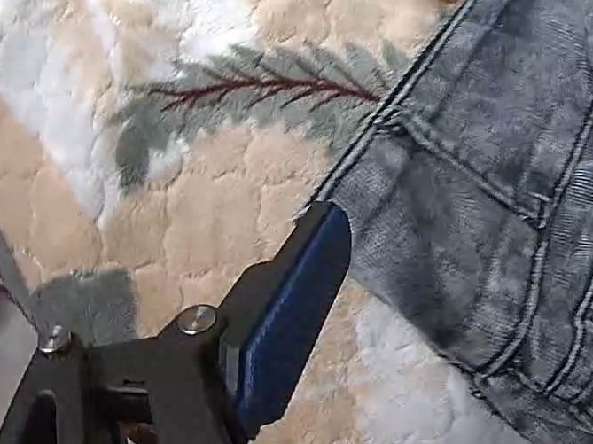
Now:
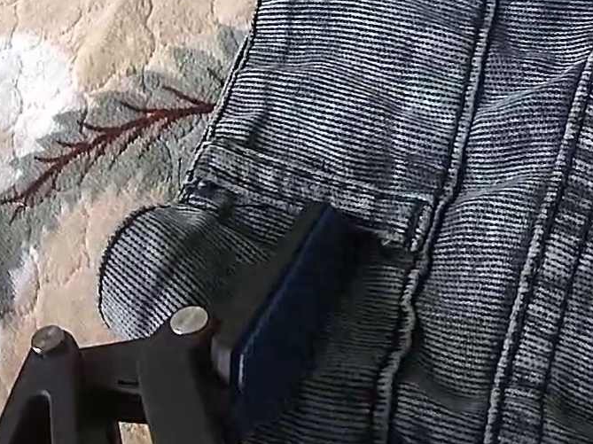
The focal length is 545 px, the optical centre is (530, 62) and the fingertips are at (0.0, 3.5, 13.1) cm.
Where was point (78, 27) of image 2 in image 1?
out of view
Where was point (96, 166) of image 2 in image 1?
[267, 101]
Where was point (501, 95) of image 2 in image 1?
out of view
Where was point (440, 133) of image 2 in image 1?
[556, 167]
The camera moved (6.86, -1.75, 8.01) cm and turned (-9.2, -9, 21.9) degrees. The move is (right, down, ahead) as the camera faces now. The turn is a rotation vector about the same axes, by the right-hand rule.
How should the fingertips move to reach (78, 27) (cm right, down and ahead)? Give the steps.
Match in image 1: out of view, so can't triangulate
Depth by eye: about 14.7 cm
Right of the camera: about -16.4 cm
Down from the camera: about -1.3 cm
Offset = (right, down, depth) - fingertips = (-16.4, -1.3, 14.7) - (0.0, 3.5, 13.1) = (-16.4, -4.8, 1.6) cm
Between the fingers? no
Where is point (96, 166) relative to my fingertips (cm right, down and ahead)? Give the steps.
Match in image 1: (267, 101)
Lens distortion: too large to triangulate
Depth by eye: about 12.3 cm
Right of the camera: about -13.1 cm
Down from the camera: about 3.1 cm
Offset = (right, down, depth) - fingertips = (-13.1, 3.1, 12.3) - (0.0, 3.5, 13.1) = (-13.1, -0.4, -0.8) cm
Between the fingers? no
